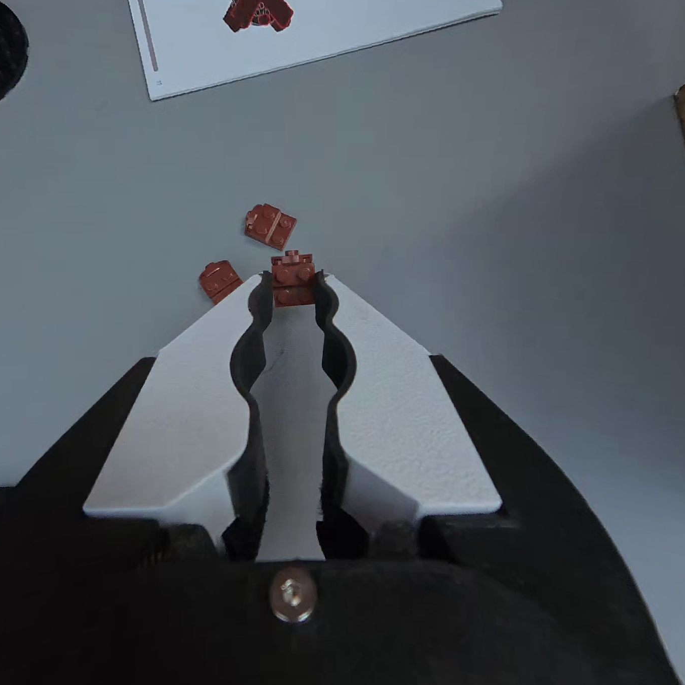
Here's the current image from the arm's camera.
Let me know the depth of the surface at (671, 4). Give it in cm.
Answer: 20.4 centimetres
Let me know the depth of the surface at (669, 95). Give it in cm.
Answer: 20.1 centimetres
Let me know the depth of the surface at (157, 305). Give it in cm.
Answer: 17.5 centimetres
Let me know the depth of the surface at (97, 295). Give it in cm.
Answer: 17.2 centimetres
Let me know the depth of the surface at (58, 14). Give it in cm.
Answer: 17.7 centimetres
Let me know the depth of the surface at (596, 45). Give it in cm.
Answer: 19.9 centimetres
